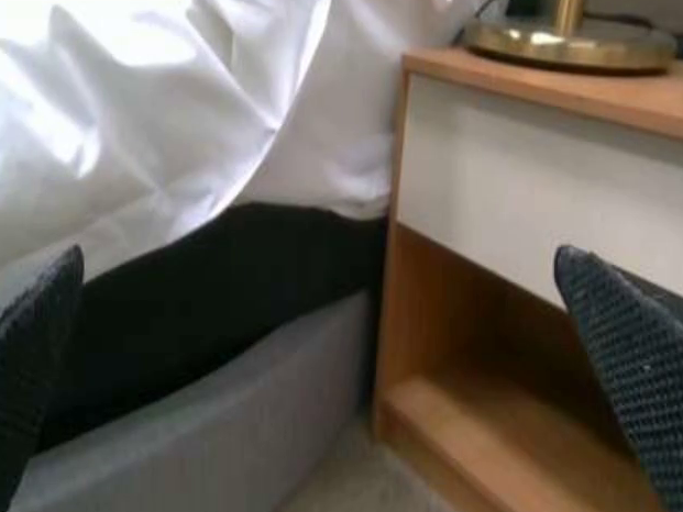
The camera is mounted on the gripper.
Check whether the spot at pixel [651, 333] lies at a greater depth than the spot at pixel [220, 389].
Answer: Nope.
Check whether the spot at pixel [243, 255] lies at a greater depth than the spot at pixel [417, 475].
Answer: Nope.
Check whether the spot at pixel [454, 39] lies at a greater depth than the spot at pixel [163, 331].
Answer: Yep.
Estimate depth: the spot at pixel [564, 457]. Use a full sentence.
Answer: The spot at pixel [564, 457] lies at roughly 0.747 metres from the camera.
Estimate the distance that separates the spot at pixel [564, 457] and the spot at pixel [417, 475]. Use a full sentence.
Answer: The estimated distance from the spot at pixel [417, 475] to the spot at pixel [564, 457] is 0.195 metres.
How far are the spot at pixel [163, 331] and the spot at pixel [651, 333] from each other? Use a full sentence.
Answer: The distance separating the spot at pixel [163, 331] and the spot at pixel [651, 333] is roughly 0.490 metres.
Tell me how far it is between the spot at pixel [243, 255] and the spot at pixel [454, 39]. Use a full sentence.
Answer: As the crow flies, the spot at pixel [243, 255] to the spot at pixel [454, 39] is 0.357 metres.
